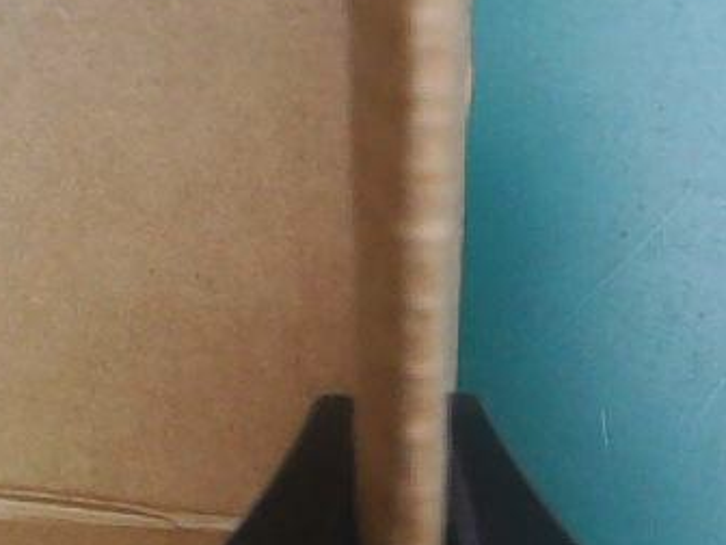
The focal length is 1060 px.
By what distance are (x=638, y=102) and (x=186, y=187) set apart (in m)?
0.194

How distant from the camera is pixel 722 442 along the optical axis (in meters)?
0.305

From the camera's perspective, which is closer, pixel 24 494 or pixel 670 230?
pixel 24 494

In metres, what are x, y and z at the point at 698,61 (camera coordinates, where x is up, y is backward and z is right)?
(0.064, -0.318, 0.102)

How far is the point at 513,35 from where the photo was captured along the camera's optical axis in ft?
1.090

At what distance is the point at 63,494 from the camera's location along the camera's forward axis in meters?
0.184

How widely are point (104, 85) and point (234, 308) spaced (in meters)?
0.040

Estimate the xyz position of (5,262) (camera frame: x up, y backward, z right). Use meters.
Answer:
(0.002, -0.173, -0.057)

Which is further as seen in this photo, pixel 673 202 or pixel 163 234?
pixel 673 202

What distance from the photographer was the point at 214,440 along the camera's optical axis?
0.582 feet

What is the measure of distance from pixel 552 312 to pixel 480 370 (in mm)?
28

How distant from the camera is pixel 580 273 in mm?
319

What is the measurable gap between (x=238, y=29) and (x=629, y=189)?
18.8cm

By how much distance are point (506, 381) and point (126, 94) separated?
0.605ft

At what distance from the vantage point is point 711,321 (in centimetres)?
30.9

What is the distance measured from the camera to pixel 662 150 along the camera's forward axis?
31.8cm

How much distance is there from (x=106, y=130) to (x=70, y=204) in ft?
0.043

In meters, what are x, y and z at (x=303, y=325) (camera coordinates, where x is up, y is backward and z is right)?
(-0.008, -0.171, -0.009)

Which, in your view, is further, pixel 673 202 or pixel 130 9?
pixel 673 202

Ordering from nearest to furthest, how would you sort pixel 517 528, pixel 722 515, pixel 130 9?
pixel 517 528 → pixel 130 9 → pixel 722 515

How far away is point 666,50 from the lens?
0.321m

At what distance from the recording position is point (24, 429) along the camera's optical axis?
0.593ft

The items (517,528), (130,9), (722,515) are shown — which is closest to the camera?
(517,528)
